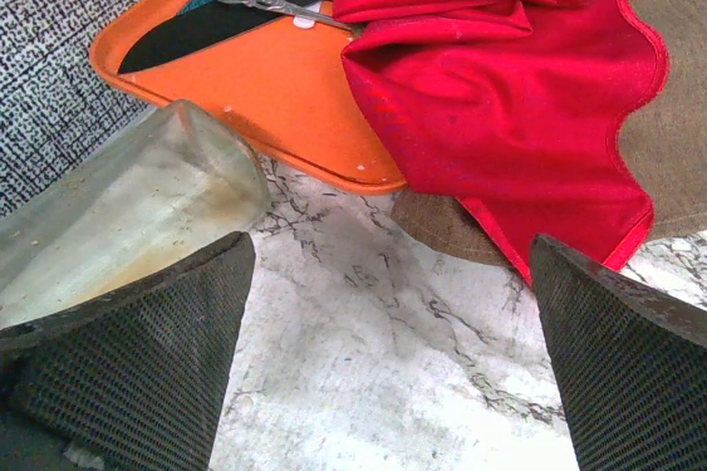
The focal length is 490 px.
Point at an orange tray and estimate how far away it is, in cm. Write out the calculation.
Position in the image: (286, 101)
Edges: (125, 90), (347, 36)
Size in the image = √((347 − 125)² + (90 − 36)²) = 228 px
True size ≈ 13.6 cm
Depth = focal length × true size / size in the image = 490 × 13.6 / 228 = 29.2 cm
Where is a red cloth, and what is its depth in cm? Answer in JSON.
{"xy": [501, 63], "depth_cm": 23.4}
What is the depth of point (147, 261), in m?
0.226
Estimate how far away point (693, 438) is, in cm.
6.8
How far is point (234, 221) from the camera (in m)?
0.238
